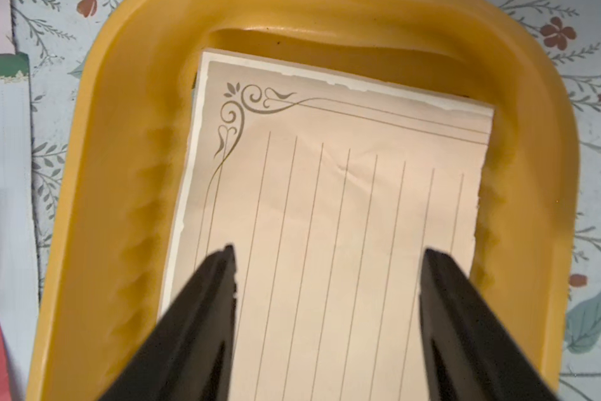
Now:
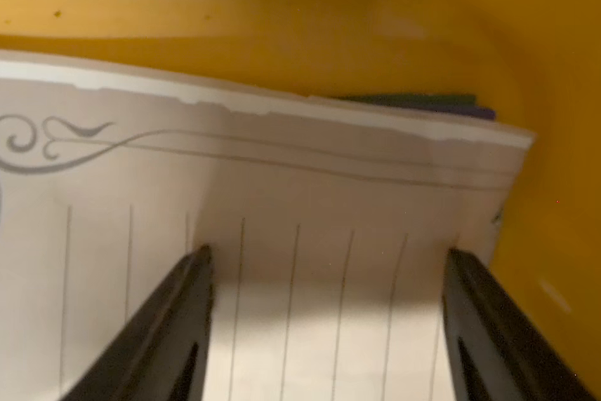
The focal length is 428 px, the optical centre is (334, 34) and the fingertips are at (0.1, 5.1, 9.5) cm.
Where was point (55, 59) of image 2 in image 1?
[275, 61]
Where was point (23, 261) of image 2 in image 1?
[253, 154]
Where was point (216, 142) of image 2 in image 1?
[340, 105]
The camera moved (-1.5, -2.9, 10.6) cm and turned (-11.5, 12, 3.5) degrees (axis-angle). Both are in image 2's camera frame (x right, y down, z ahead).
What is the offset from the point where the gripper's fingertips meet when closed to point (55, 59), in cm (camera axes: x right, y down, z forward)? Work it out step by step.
In image 1: (275, 61)
Lens distortion: small
Without the rotation = (275, 61) rotated by (11.5, -12, -3.5) degrees = (178, -20)
Parallax in x = 178 − 55 = 123 px
Pixels from centre = 178 − 334 = -156 px
Depth = (focal length × move right − pixels from centre × move ahead) ÷ parallax = (428 × (-1.5) − (-156) × 10.6) ÷ 123 = (-642 − (-1653.6)) ÷ 123 = 1011.6 ÷ 123 = 8.2 cm
Right of the camera = (x − centre x) × depth ÷ focal length = (55 − 334) × 8.2 ÷ 428 = -5.3 cm
Down from the camera = (y − centre y) × depth ÷ focal length = (59 − 34) × 8.2 ÷ 428 = 0.5 cm
Offset = (right, down, depth) − fingertips = (-5.3, 0.5, 8.2) − (0.1, 5.1, 9.5) = (-5.4, -4.6, -1.3) cm
Is that point where the fingertips would close? no
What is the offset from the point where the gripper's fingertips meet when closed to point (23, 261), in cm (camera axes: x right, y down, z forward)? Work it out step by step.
In image 1: (253, 154)
Lens distortion: small
Without the rotation = (253, 154) rotated by (11.5, -12, -3.5) degrees = (165, 77)
Parallax in y = 77 − 261 = -184 px
Pixels from centre = 77 − 34 = 43 px
Depth = (focal length × move down − pixels from centre × move ahead) ÷ parallax = (428 × (-2.9) − 43 × 10.6) ÷ (-184) = (-1241.2 − 455.8) ÷ (-184) = -1697 ÷ (-184) = 9.2 cm
Right of the camera ≈ -6.7 cm
Down from the camera ≈ 4.6 cm
Offset = (right, down, depth) − fingertips = (-6.7, 4.6, 9.2) − (0.1, 5.1, 9.5) = (-6.8, -0.5, -0.3) cm
Is that point where the fingertips would close? no
